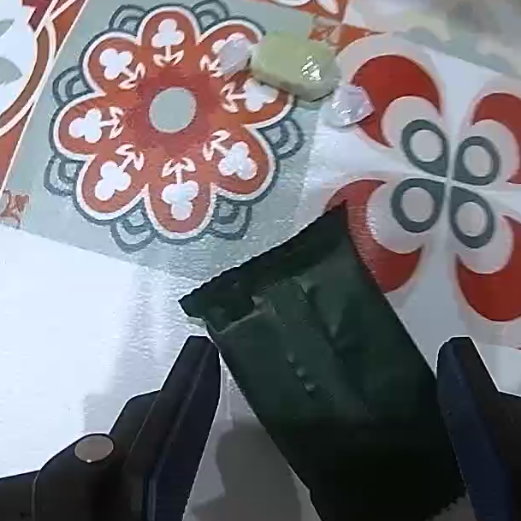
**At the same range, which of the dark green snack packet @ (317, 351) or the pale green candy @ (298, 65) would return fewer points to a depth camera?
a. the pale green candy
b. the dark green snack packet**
a

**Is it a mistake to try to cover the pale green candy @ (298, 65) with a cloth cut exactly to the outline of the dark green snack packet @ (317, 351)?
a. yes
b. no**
b

